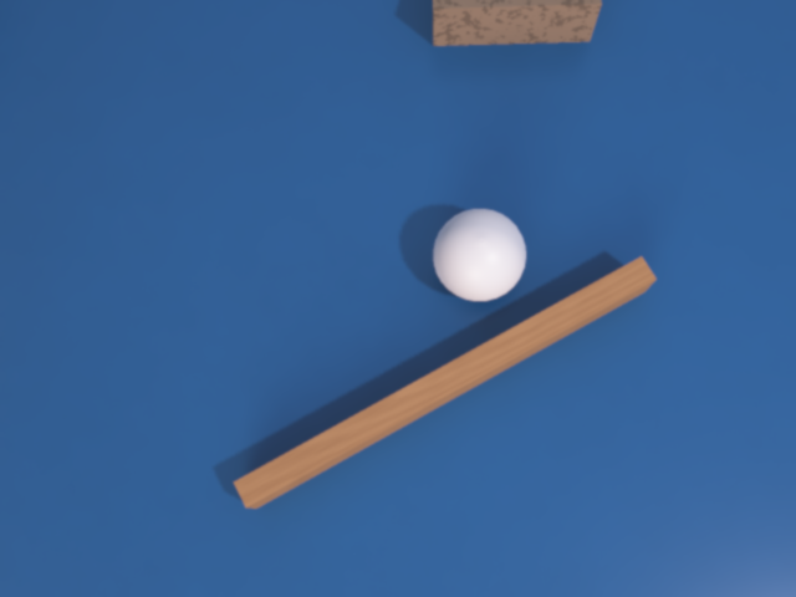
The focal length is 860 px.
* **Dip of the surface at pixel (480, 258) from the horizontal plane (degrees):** 21
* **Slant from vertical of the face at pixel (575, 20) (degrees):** 0
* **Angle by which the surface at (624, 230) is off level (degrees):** 0
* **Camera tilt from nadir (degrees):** 15
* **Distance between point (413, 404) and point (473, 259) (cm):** 7
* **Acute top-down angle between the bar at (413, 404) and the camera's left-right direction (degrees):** 29
